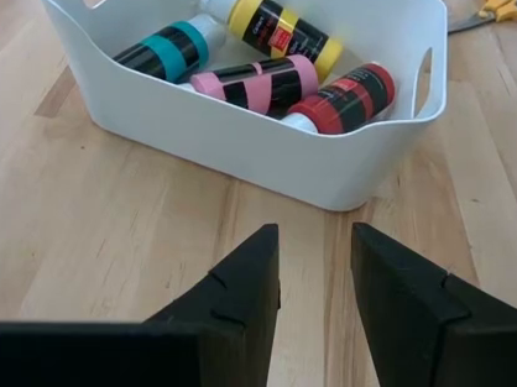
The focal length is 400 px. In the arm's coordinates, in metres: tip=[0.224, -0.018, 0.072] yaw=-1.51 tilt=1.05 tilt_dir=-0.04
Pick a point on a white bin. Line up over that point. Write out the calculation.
White bin: pixel (135, 121)
Going straight down, the gripper lands at: (268, 337)
Error right in the picture ≈ -0.078 m
Error up in the picture ≈ 0.100 m
Picture right, in the arm's axes = (cos(yaw), sin(yaw)) = (cos(-1.51), sin(-1.51)) = (0.061, -0.998)
Picture up, in the arm's axes = (-sin(yaw), cos(yaw)) = (0.998, 0.061)
Move = error right × picture right + error up × picture up = -0.078 × (0.061, -0.998) + 0.100 × (0.998, 0.061) = (0.095, 0.084) m
Goal = tip + move = (0.224, -0.018) + (0.095, 0.084) = (0.319, 0.066) m
Length of the move = √(0.095² + 0.084²) = 0.127 m
Already lined up (within 0.02 m)? 0.127 ≥ 0.02, so no
